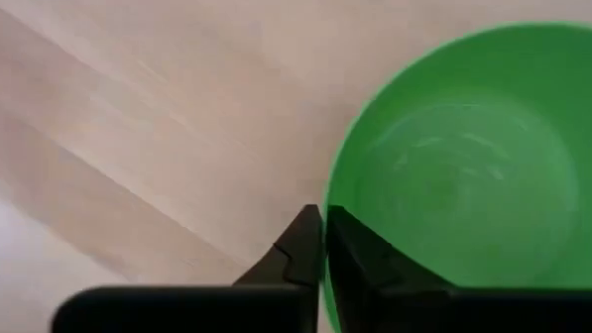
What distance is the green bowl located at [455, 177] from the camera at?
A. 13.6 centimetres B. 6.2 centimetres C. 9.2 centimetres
A
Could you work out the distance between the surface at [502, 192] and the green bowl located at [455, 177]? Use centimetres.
2.0 centimetres.
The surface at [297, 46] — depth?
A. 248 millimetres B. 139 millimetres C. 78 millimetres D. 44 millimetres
B
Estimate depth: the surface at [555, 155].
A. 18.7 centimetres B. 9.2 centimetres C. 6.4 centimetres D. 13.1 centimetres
D
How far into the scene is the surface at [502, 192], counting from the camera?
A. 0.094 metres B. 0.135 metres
B
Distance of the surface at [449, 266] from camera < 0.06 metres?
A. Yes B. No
B
